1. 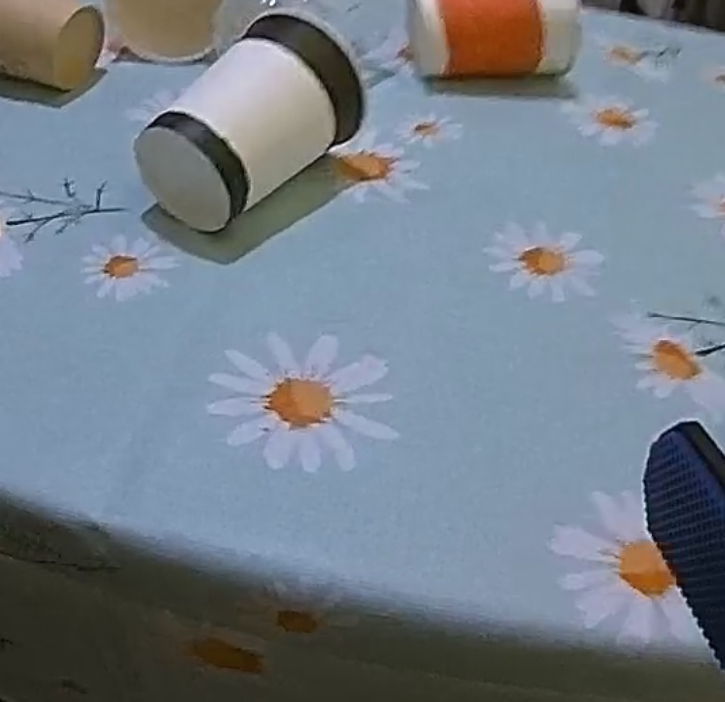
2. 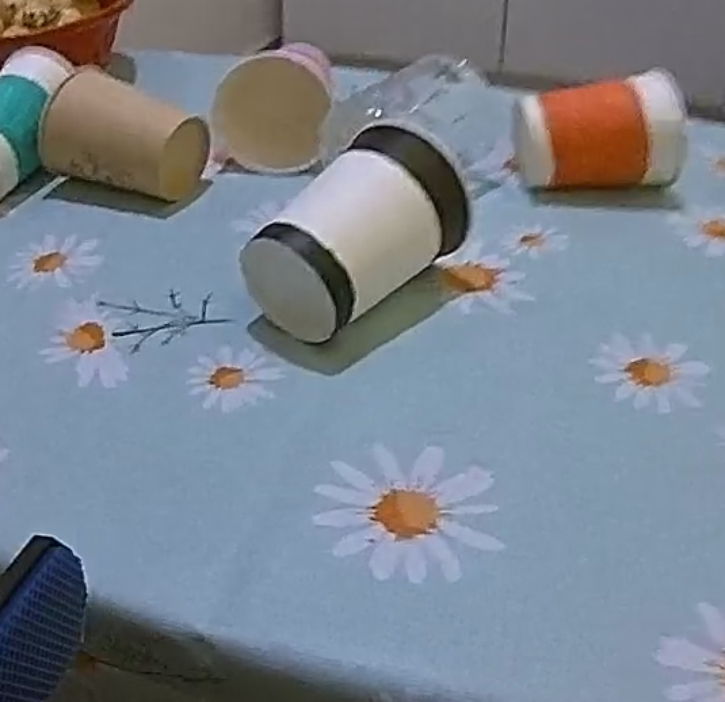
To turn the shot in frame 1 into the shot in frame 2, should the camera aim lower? no
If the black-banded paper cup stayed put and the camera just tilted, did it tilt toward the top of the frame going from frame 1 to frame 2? yes
